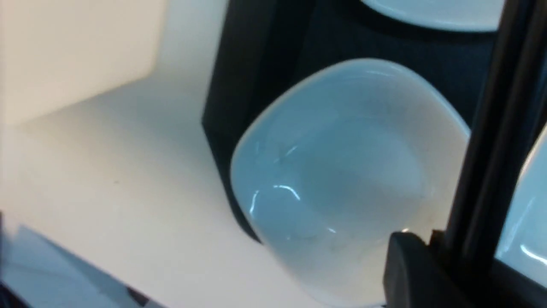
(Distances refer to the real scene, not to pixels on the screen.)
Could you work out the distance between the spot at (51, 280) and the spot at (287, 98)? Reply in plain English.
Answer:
That's roughly 33.2 centimetres.
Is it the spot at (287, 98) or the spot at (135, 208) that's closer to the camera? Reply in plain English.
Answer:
the spot at (287, 98)
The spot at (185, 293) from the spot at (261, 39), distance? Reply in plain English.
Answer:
Somewhere around 21.5 centimetres.
